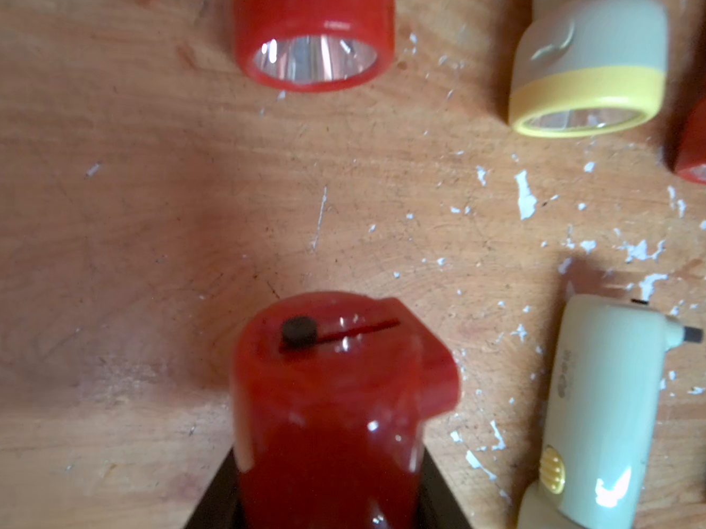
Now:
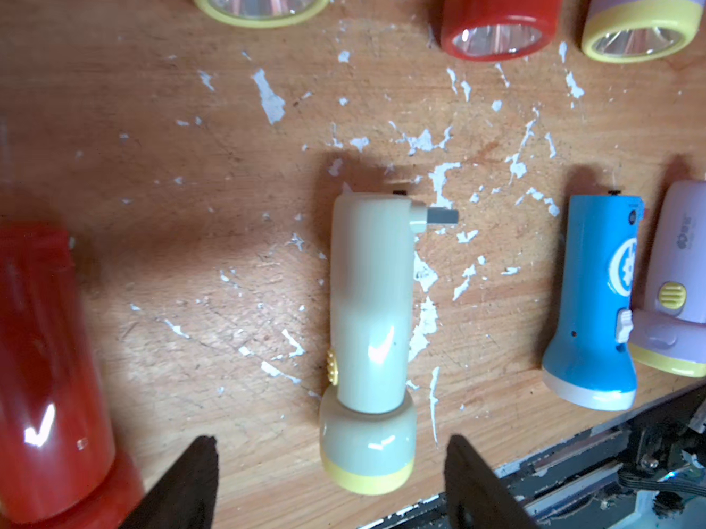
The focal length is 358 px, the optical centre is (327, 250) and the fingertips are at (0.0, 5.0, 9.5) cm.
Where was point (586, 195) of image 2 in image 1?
out of view
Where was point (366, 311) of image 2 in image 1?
[615, 423]
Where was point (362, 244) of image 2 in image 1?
[615, 353]
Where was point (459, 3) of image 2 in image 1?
out of view
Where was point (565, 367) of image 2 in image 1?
out of view
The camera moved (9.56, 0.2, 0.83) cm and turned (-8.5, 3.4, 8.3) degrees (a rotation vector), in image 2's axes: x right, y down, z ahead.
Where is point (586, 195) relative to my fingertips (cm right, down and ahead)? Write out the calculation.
Match in image 1: out of view, so can't triangulate
Depth ≈ 20.7 cm
Right of the camera ≈ 15.0 cm
Down from the camera ≈ -3.0 cm
Offset = (right, down, depth) - fingertips = (15.0, -3.0, 20.7) - (0.0, 5.0, 9.5) = (15.0, -8.0, 11.2) cm
Would closing now pinch that exact spot? no
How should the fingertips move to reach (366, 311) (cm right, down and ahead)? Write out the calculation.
Match in image 1: (615, 423)
Lens distortion: small
Without the rotation = (615, 423) rotated by (8.5, -3.4, -8.3) degrees = (585, 319)
Disparity in x = 585 - 366 = 219 px
Pixels from centre = 585 - 327 = 258 px
Depth = (focal length · move right - pixels from centre · move ahead) / disparity = (358 · 9.56 - 258 · 0.83) / 219 = (3422.48 - 214.14) / 219 = 3208.34 / 219 = 14.6 cm
Right of the camera ≈ 1.6 cm
Down from the camera ≈ 2.3 cm
Offset = (right, down, depth) - fingertips = (1.6, 2.3, 14.6) - (0.0, 5.0, 9.5) = (1.6, -2.7, 5.1) cm
Would closing now pinch that exact spot? no
